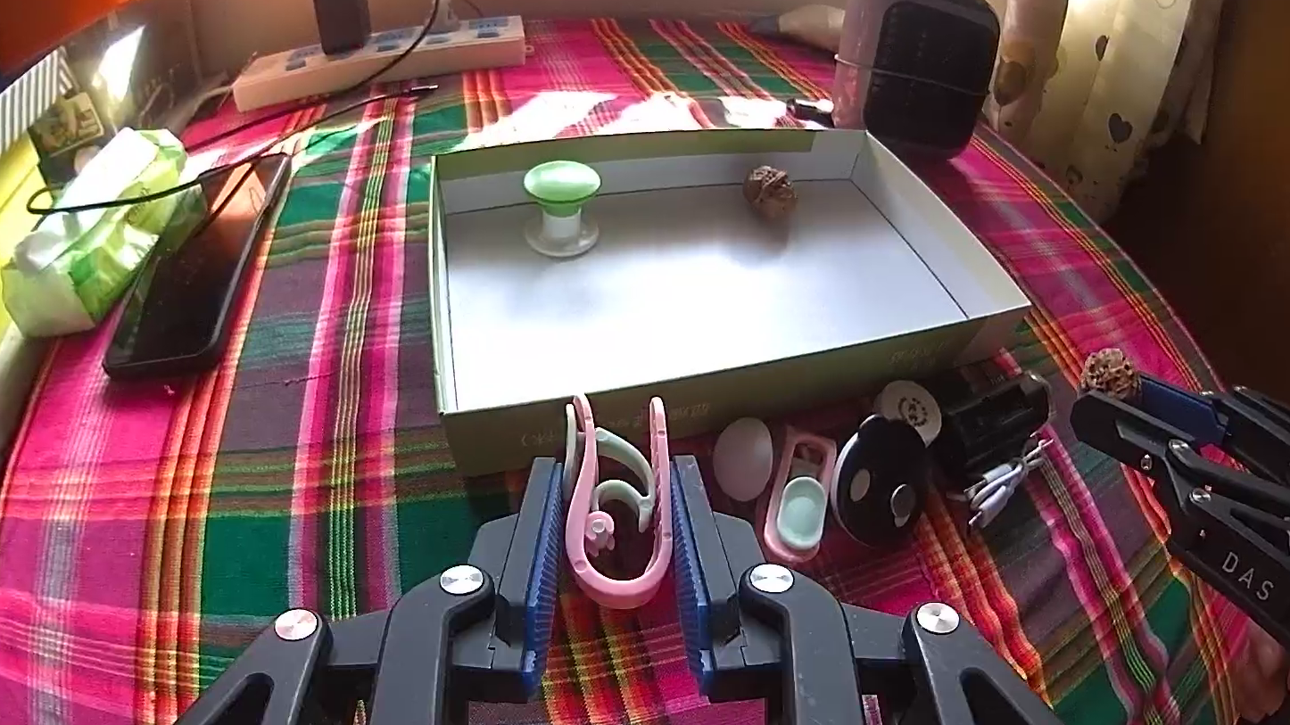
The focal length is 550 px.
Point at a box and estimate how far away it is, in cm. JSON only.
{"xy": [699, 305], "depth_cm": 22.6}
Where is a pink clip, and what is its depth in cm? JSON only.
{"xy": [610, 591], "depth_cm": 9.9}
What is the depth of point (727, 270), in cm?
24.1
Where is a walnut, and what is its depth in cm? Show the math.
Location: (769, 188)
Endpoints: (750, 172), (789, 210)
Span in pixels = √((789 − 750)² + (210 − 172)²) = 54 px
Real span ≈ 2.7 cm
Distance = focal length × real span ÷ span in pixels = 550 × 2.7 ÷ 54 = 27.5 cm
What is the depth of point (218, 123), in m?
0.351
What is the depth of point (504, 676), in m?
0.064
